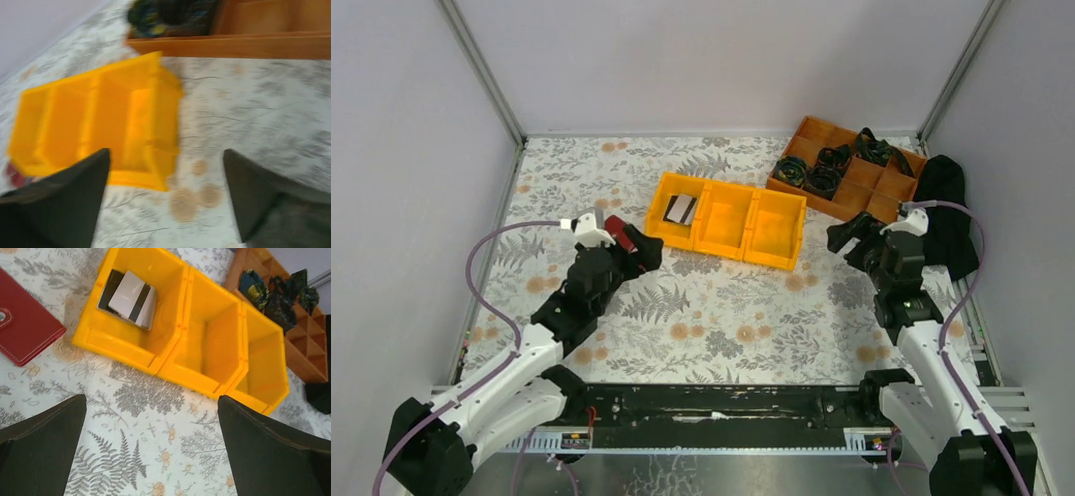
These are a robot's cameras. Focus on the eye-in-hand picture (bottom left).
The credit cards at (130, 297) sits 248 mm from the gripper's fingertips.
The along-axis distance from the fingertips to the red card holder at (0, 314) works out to 122 mm.
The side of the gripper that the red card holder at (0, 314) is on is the left.
